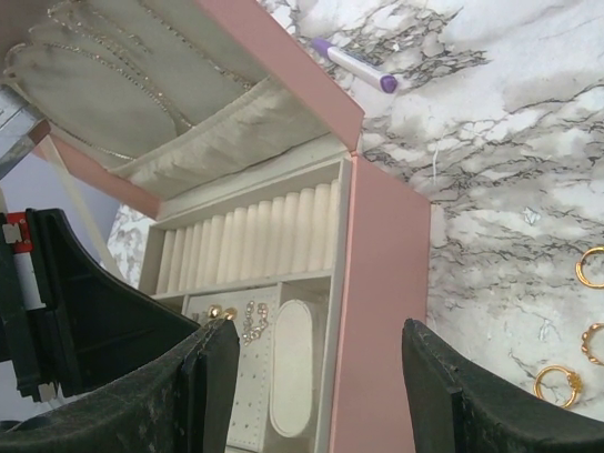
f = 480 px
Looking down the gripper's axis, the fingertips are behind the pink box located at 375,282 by 0.084 meters.
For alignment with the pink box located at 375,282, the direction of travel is right.
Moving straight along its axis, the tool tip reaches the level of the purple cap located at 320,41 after 0.368 meters.
